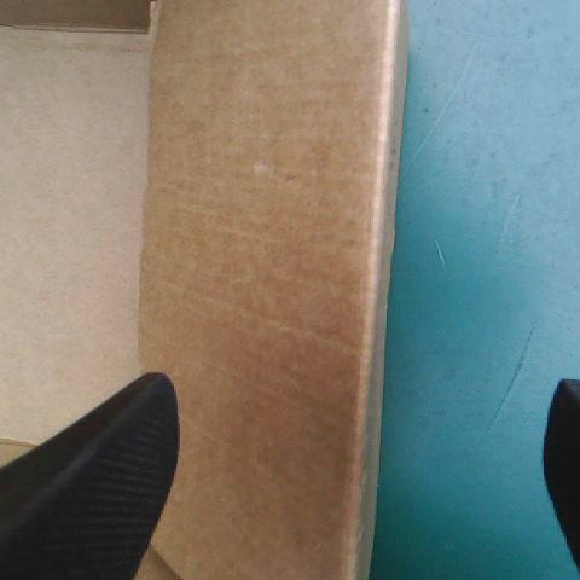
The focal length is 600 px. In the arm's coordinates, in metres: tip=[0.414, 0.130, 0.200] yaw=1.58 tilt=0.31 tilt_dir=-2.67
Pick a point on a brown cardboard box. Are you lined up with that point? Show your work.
Brown cardboard box: at (265, 236)
Where the gripper would land: (368, 401)
Offset right in the picture ≈ -0.030 m
Offset up in the picture ≈ 0.035 m
Picture right, in the arm's axes = (cos(yaw), sin(yaw)) = (cos(1.58), sin(1.58)) = (-0.009, 1.000)
Picture up, in the arm's axes = (-sin(yaw), cos(yaw)) = (-1.000, -0.009)
Move = offset right · picture right + offset up · picture up = -0.030 · (-0.009, 1.000) + 0.035 · (-1.000, -0.009) = (-0.035, -0.030) m
Target = tip + move = (0.414, 0.130) + (-0.035, -0.030) = (0.379, 0.100) m
Length of the move = √((-0.035)² + (-0.030)²) = 0.046 m
Lined up (within 0.02 m)? 0.046 ≥ 0.02, so no
